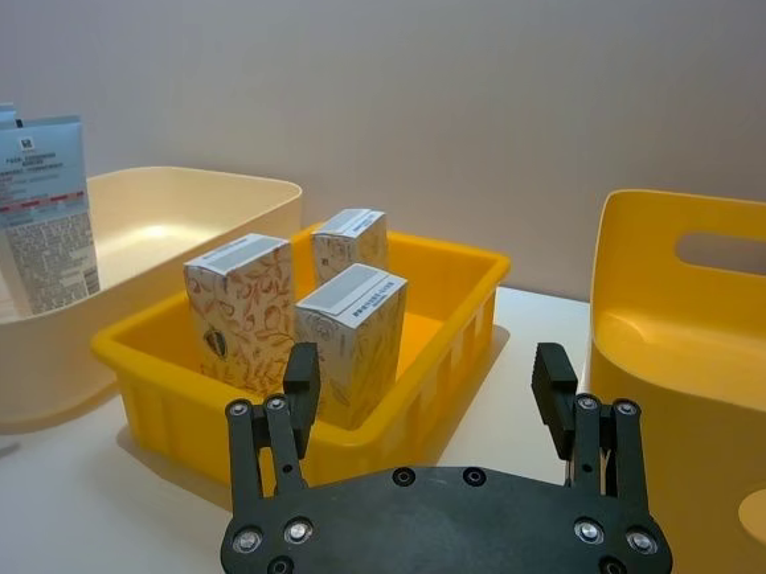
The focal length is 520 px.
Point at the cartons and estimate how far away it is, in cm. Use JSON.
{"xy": [352, 343], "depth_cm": 24.8}
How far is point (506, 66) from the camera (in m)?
0.452
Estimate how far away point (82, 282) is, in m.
0.381
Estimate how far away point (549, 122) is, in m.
0.456
